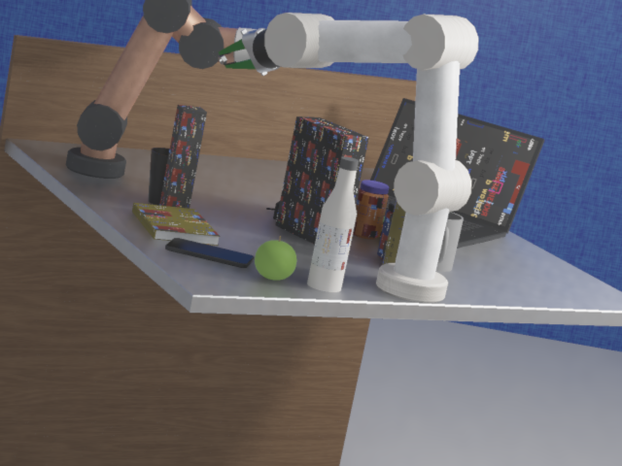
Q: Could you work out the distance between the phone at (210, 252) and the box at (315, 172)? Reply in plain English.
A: I'd say 0.33m.
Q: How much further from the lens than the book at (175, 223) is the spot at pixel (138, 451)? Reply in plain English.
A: Just about 0.88m.
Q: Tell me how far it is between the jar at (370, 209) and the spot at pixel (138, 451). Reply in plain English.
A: The distance is about 1.01m.
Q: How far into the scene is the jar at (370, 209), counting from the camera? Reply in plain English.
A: It's roughly 3.30m from the lens.
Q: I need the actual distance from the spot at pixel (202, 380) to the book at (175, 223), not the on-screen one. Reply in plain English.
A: 0.97m or so.
